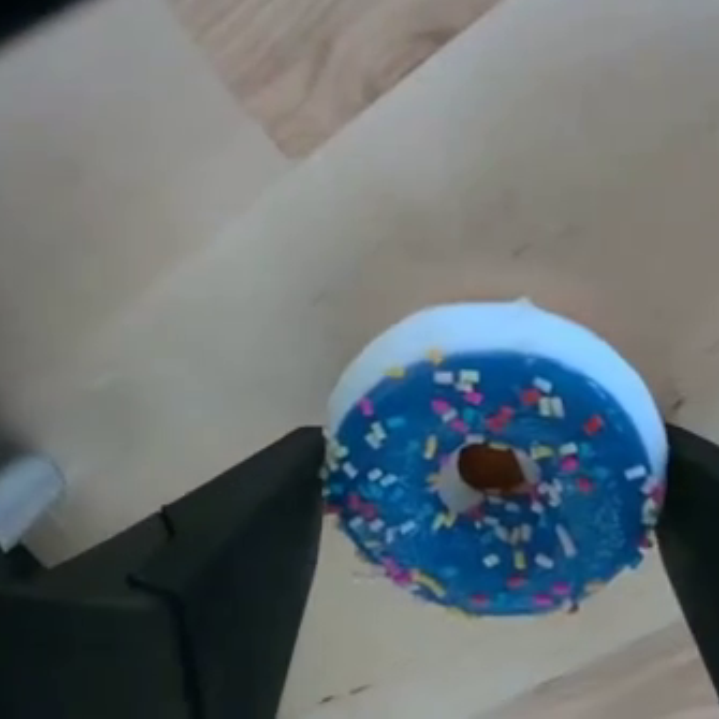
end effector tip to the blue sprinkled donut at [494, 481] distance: 0.7 cm
